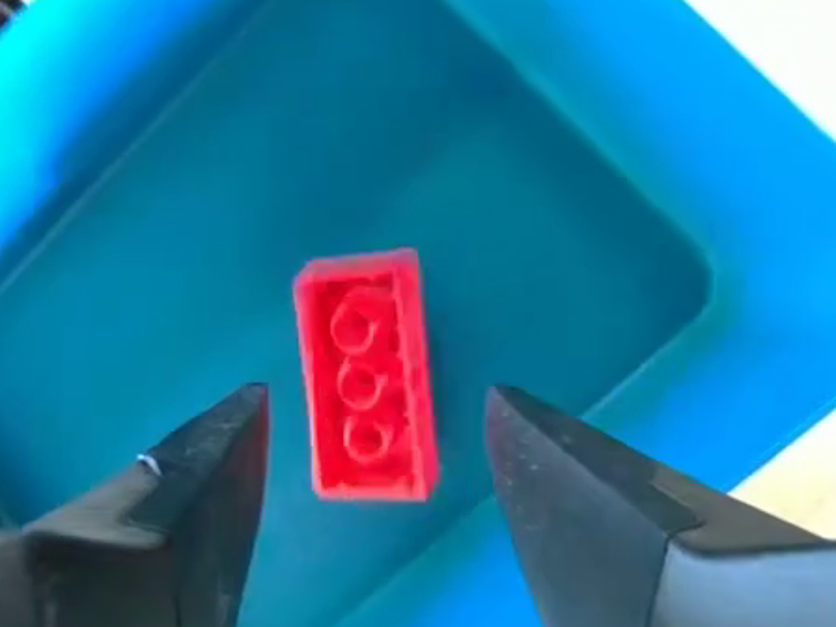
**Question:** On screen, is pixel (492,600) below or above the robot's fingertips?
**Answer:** below

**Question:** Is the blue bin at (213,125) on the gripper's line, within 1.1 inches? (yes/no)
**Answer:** no

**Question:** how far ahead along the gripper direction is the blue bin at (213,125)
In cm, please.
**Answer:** 12 centimeters

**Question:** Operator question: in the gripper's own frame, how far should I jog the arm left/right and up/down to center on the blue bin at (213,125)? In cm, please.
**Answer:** left: 5 centimeters, up: 4 centimeters

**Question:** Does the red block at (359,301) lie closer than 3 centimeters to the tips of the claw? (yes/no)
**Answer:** no

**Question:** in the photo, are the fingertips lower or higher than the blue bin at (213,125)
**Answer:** lower

